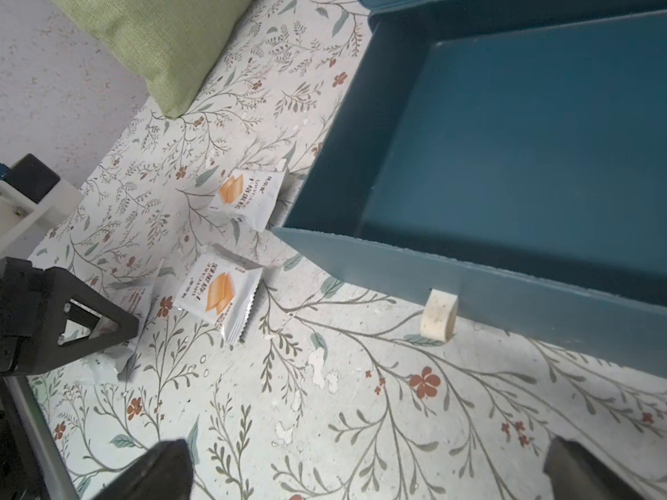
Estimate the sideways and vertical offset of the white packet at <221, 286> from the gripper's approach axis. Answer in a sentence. The gripper should go 0.113 meters left and 0.066 meters down.
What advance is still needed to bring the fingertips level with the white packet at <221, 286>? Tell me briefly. Roughly 0.184 meters ahead of the tips.
